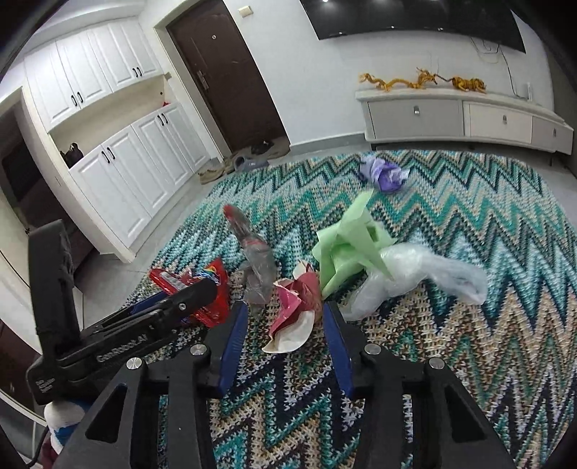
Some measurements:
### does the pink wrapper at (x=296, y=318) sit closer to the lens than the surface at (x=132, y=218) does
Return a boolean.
True

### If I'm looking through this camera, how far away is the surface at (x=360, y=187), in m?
Around 0.244 m.

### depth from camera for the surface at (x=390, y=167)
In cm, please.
20.1 cm, roughly.

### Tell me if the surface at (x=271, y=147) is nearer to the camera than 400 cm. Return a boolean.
True

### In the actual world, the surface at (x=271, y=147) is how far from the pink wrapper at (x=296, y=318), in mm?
About 2125 mm.

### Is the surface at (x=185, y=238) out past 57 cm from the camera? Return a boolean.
False

